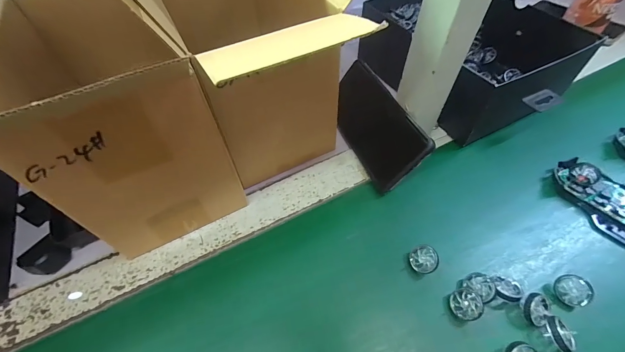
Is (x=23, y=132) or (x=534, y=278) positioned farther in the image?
(x=534, y=278)

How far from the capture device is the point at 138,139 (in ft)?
0.649

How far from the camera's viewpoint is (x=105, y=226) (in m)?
0.239

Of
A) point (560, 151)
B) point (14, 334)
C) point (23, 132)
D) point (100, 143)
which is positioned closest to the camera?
point (23, 132)

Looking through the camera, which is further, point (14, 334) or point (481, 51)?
point (481, 51)

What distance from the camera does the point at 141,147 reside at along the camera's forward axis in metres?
0.204

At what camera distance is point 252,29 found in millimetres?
430

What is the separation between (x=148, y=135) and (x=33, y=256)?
0.644ft

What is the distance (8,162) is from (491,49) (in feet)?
1.836

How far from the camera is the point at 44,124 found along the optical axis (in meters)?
0.162

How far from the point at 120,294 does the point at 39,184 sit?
13.2cm

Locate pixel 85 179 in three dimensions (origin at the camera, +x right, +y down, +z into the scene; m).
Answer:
(-0.156, 0.003, 0.200)

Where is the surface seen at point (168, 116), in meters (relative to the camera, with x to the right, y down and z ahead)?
(-0.097, -0.040, 0.194)

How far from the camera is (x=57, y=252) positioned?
0.280 metres

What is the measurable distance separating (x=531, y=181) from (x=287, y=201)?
0.288 metres

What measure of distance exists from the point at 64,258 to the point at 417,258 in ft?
1.130

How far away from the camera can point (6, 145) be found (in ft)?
0.535

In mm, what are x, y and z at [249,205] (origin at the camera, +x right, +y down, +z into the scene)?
(-70, 33, 322)

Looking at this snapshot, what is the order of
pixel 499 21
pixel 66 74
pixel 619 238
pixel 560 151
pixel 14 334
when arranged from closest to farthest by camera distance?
pixel 14 334
pixel 619 238
pixel 66 74
pixel 560 151
pixel 499 21

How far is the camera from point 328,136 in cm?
32.7

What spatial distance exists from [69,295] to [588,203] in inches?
20.61

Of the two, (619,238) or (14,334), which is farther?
(619,238)

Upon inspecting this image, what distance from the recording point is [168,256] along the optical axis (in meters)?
0.288
